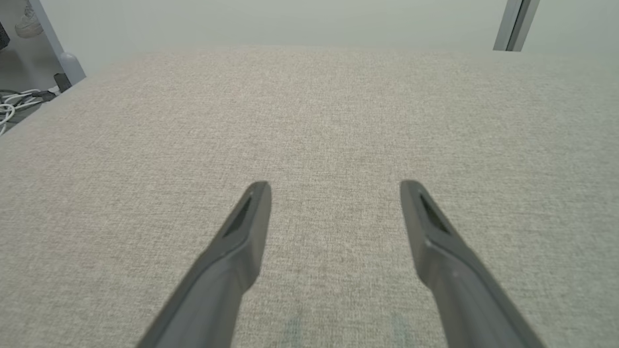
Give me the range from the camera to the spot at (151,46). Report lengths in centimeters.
about 76.8 centimeters
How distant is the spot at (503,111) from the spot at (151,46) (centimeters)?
about 76.6 centimeters
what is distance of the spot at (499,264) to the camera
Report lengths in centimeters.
about 16.1 centimeters
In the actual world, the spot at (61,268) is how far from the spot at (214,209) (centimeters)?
about 8.5 centimeters
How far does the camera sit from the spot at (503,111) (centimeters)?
about 26.1 centimeters
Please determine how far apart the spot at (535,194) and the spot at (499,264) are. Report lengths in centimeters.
about 6.2 centimeters
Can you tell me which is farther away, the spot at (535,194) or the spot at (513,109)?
the spot at (513,109)
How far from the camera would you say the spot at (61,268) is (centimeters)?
about 18.8 centimeters
